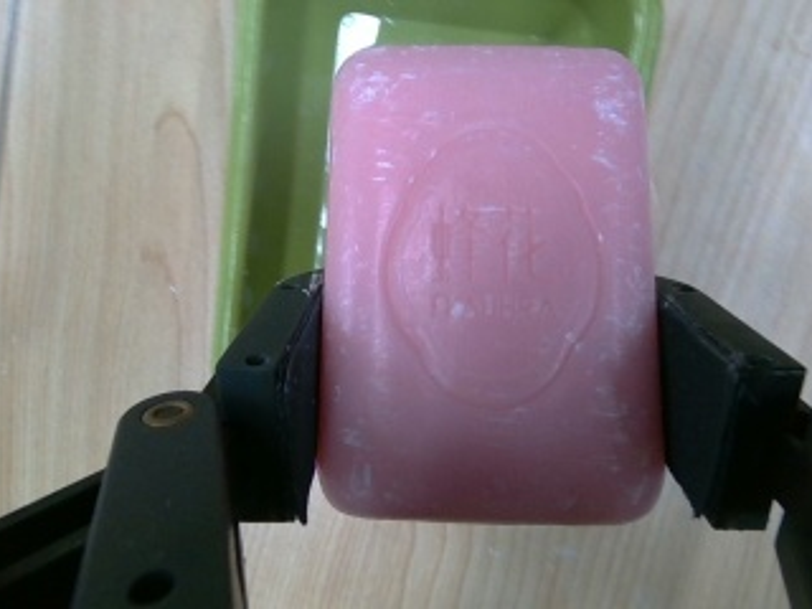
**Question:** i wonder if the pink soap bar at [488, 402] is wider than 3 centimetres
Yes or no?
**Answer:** Yes.

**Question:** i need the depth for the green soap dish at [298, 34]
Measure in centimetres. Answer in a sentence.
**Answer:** The estimated depth of the green soap dish at [298, 34] from the camera is 13.2 centimetres.

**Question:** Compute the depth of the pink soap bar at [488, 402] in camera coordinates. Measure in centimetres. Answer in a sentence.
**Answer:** The estimated depth of the pink soap bar at [488, 402] from the camera is 7.2 centimetres.

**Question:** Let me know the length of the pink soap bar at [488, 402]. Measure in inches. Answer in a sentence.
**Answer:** The span of the pink soap bar at [488, 402] along its longest direction is 2.6 inches.

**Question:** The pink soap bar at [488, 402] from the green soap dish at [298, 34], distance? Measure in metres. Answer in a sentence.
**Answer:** In the real scene, the pink soap bar at [488, 402] and the green soap dish at [298, 34] are separated by 0.106 metres, point to point.

